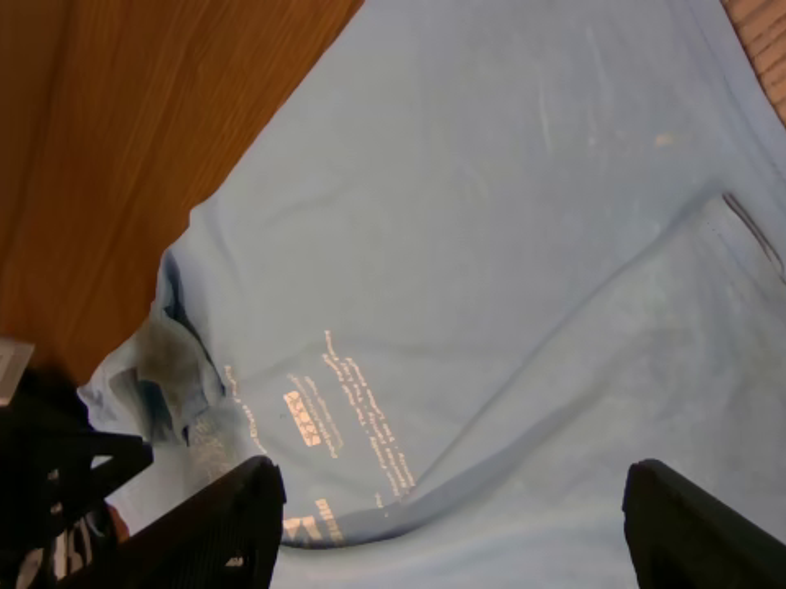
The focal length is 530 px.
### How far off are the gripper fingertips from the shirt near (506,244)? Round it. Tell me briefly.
Looks like 7 in.

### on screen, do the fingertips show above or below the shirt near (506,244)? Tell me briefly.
In the picture, the fingertips are below the shirt near (506,244).

